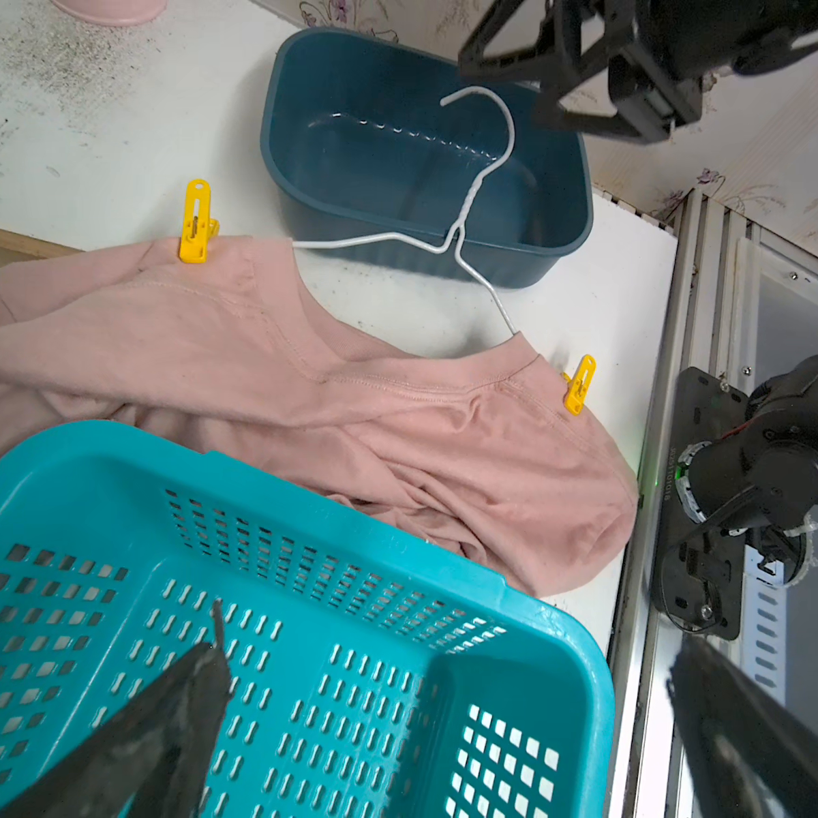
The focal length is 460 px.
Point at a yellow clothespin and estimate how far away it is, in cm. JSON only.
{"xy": [580, 382], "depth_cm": 34.3}
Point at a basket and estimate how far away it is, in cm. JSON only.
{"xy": [426, 697], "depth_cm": 27.3}
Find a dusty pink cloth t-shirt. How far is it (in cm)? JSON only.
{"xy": [203, 353], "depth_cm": 22.2}
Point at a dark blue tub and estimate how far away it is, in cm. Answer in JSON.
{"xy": [375, 157], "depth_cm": 39.7}
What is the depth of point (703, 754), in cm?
8.5
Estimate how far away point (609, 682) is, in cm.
20.3
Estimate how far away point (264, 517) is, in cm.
18.8
